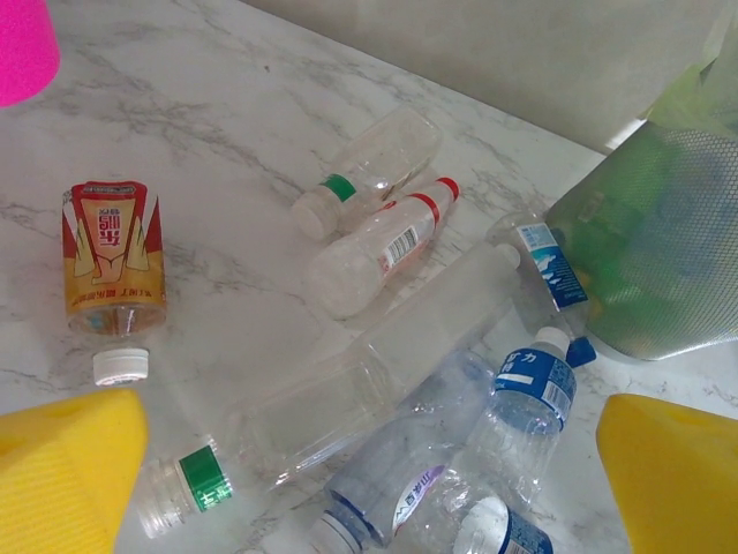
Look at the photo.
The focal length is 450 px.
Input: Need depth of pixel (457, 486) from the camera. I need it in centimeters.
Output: About 36.0 centimeters
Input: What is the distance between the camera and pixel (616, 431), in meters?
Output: About 0.091 meters
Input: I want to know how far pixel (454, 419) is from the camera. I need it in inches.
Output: About 15.1 inches
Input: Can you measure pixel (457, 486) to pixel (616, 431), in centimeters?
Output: About 30.2 centimeters
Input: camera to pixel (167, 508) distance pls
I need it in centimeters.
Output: About 25.0 centimeters
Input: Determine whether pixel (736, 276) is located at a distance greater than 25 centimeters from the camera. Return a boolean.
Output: True
